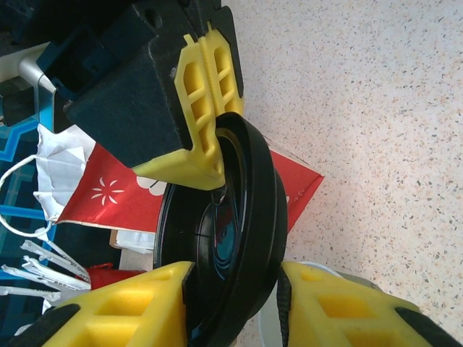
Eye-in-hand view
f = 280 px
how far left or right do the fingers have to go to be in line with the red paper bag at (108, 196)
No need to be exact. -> Left 0.09 m.
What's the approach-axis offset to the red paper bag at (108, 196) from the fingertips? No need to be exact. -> 0.11 m.
